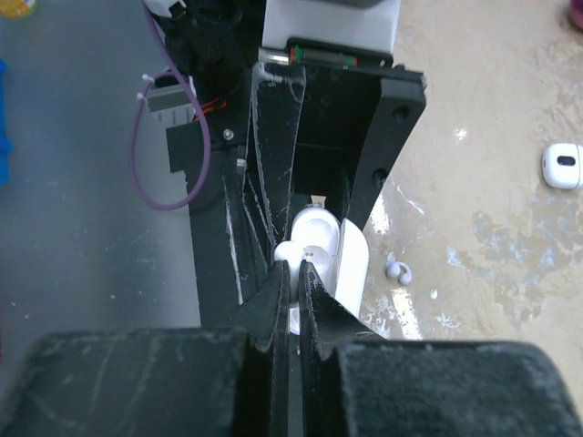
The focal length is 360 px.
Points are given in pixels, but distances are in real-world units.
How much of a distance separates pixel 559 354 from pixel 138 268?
46.7 cm

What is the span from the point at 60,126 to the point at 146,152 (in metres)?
0.139

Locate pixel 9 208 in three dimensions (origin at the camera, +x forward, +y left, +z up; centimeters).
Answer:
(46.0, 37.6, 2.0)

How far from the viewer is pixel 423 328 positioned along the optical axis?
38.0 centimetres

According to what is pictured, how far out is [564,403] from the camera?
3.0 cm

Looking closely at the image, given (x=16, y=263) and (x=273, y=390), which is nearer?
(x=273, y=390)

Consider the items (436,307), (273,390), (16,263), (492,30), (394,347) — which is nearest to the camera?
(394,347)

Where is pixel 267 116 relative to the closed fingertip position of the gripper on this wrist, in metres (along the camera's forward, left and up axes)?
(0.003, 0.012, 0.064)

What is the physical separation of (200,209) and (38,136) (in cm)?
26.7

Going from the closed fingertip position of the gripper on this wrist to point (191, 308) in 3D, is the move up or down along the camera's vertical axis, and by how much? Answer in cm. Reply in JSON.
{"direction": "down", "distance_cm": 7.7}

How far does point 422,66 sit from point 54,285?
54.0 cm

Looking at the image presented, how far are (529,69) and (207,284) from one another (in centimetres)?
48.6

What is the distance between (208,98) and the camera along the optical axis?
0.461m

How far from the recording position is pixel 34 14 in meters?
0.552

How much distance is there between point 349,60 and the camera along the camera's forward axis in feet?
0.508

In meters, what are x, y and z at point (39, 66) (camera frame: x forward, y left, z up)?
(0.522, 0.382, 0.233)

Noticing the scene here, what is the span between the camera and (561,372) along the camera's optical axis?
0.357 meters

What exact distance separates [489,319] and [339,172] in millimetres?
288

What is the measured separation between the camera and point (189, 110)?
0.471m

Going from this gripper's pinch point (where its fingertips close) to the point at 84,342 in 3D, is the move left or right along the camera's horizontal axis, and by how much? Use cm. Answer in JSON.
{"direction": "left", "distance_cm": 1.9}

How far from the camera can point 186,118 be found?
0.468 metres

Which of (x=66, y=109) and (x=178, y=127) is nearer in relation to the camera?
(x=178, y=127)

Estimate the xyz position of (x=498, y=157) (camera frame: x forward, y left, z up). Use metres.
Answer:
(0.427, -0.240, 0.079)

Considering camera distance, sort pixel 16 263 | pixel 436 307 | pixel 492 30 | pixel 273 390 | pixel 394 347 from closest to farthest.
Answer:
pixel 394 347
pixel 273 390
pixel 436 307
pixel 16 263
pixel 492 30

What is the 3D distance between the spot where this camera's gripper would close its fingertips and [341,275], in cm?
2.6

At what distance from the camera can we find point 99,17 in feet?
1.766

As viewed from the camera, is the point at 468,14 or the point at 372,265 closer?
the point at 372,265
